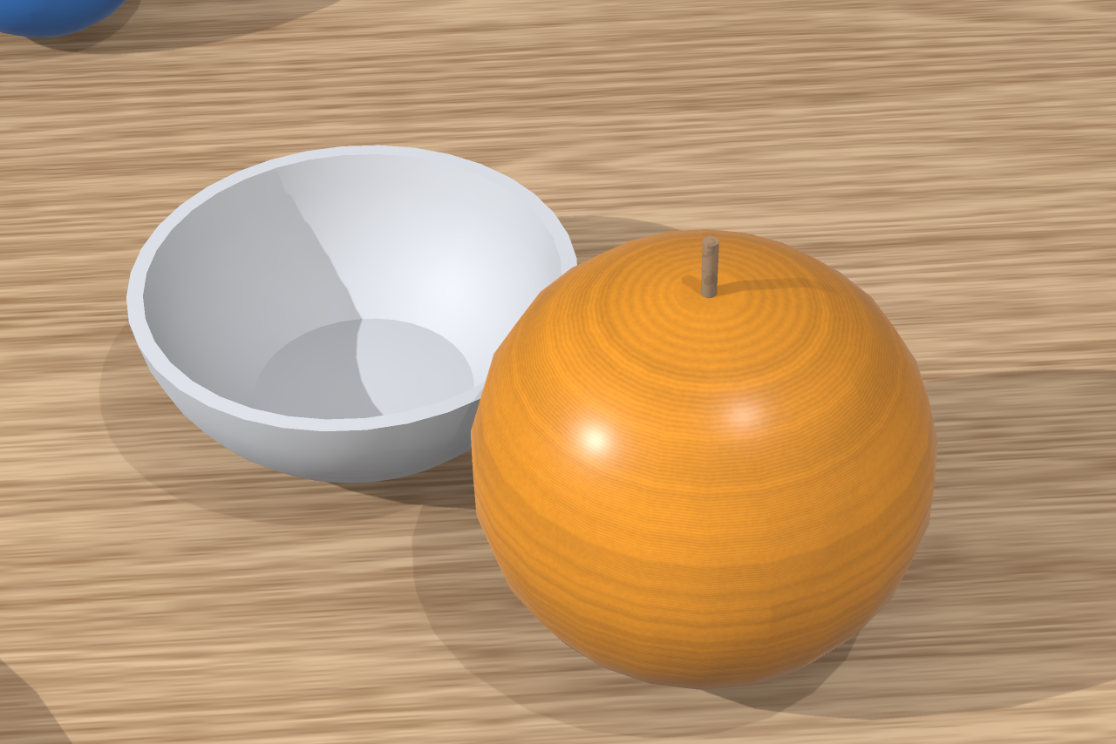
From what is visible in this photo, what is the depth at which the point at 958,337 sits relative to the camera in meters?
0.443

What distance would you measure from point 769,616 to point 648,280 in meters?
0.056

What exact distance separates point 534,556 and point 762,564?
0.036 metres

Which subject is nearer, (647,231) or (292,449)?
(292,449)

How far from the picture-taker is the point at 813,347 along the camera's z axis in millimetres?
339

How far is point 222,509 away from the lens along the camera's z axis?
1.344 feet

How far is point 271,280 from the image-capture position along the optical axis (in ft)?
1.443

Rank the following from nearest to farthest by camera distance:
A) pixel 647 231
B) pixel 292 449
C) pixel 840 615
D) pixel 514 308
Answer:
pixel 840 615
pixel 292 449
pixel 514 308
pixel 647 231

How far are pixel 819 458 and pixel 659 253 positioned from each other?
0.045 metres

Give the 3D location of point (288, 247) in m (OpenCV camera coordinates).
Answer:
(-0.053, -0.025, 0.441)

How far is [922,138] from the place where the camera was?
1.619 ft

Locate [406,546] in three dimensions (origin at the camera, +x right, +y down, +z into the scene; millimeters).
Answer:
(-27, 32, 402)

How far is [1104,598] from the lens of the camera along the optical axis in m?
0.390

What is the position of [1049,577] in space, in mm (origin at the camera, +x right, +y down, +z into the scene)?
(87, 36, 394)

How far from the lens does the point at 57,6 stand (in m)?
0.503

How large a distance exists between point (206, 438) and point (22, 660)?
0.061 m

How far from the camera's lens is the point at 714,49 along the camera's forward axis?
0.521 metres

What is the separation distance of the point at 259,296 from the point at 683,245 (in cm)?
11.4

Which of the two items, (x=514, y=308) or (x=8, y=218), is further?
(x=8, y=218)

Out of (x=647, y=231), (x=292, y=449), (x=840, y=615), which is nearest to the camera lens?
(x=840, y=615)

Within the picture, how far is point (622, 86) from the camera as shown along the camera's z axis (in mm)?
510
